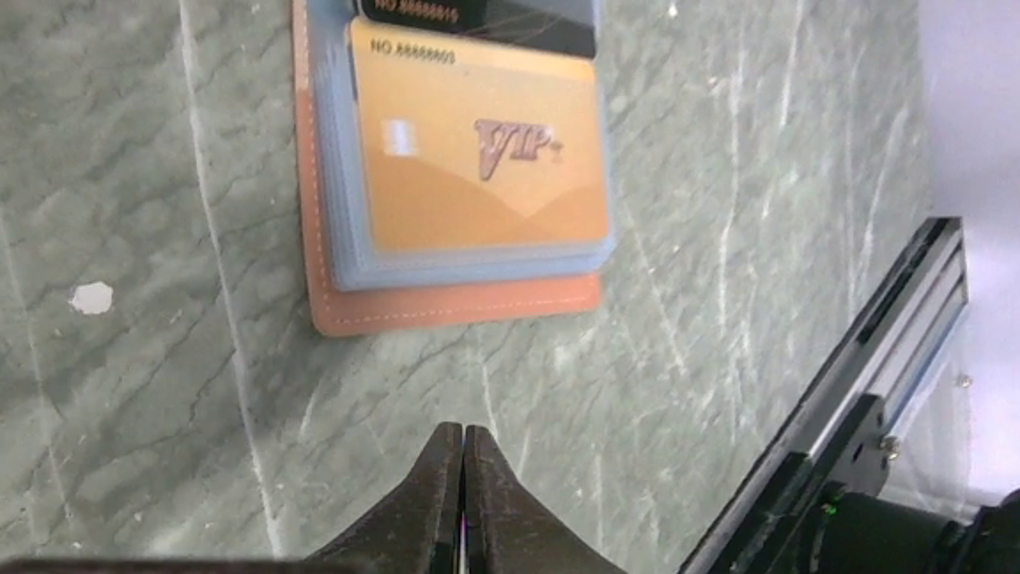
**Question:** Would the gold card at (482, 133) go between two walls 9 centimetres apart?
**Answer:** Yes.

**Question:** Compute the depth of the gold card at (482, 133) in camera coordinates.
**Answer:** Approx. 18.3 centimetres.

